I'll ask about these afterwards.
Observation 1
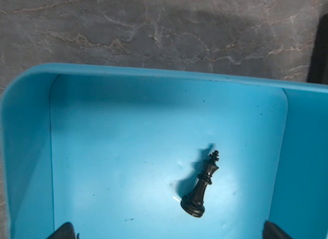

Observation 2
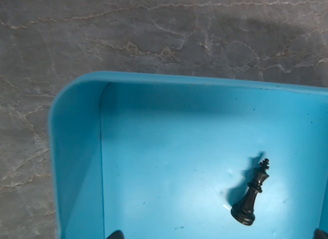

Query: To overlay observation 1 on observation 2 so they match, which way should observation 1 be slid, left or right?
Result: Right.
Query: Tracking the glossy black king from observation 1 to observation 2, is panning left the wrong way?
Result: Yes.
